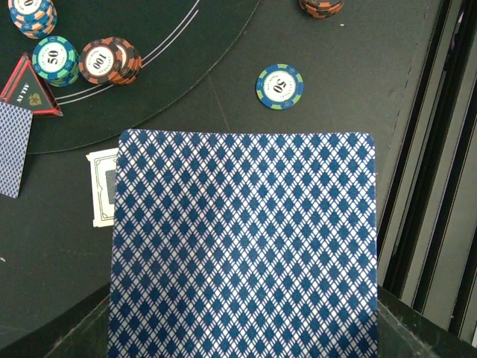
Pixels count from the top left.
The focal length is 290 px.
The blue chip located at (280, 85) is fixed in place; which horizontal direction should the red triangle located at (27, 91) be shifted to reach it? right
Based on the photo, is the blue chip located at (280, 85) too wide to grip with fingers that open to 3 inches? Nope.
